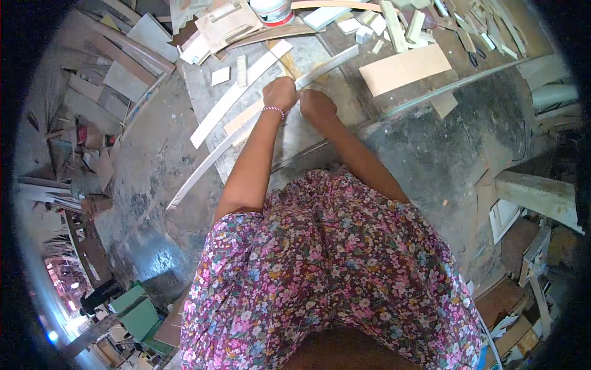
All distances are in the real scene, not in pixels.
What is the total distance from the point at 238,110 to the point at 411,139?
1.22 meters

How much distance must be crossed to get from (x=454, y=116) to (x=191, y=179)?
1.83 meters

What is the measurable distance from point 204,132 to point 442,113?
163.7cm

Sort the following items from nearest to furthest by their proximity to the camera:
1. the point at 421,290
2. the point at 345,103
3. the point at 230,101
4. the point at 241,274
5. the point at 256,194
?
the point at 421,290 < the point at 241,274 < the point at 256,194 < the point at 345,103 < the point at 230,101

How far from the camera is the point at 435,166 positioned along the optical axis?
1.20m

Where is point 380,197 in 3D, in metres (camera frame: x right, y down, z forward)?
(0.113, 0.020, 0.257)

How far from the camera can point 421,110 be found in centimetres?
118.6

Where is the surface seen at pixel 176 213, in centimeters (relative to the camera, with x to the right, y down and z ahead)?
(-138.0, 32.6, 172.3)

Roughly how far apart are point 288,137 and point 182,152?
5.117 ft

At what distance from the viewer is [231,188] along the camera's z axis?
0.26 metres

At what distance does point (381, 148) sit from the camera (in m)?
1.23

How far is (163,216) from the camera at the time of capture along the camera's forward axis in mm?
1805

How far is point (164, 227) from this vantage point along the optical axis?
1.85 meters

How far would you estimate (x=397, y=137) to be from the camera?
122.1 cm

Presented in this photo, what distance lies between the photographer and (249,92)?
47.2 centimetres

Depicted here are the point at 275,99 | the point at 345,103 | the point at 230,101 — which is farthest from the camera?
the point at 230,101

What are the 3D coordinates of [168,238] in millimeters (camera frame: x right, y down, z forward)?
(-1705, 690, 1886)

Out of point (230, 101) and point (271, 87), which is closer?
point (271, 87)

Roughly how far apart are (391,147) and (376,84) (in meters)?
0.99

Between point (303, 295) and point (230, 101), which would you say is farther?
point (230, 101)

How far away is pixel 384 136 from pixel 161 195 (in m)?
2.34

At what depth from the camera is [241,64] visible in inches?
17.63

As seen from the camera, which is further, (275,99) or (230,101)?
(230,101)
